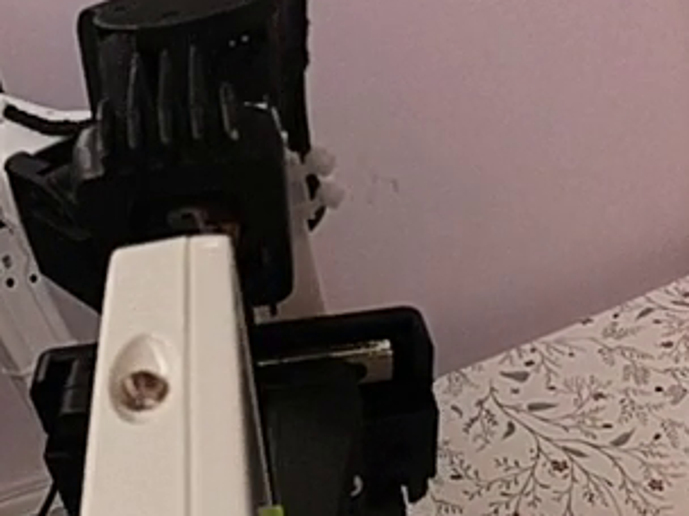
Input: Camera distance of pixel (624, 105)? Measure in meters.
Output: 0.849 m
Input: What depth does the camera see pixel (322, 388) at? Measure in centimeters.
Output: 17.6 cm
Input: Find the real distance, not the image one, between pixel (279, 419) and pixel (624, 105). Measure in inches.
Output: 31.0 in
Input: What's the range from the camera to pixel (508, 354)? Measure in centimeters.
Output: 83.4 cm
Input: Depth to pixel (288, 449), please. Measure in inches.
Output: 6.5 in
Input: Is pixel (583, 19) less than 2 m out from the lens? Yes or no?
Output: Yes
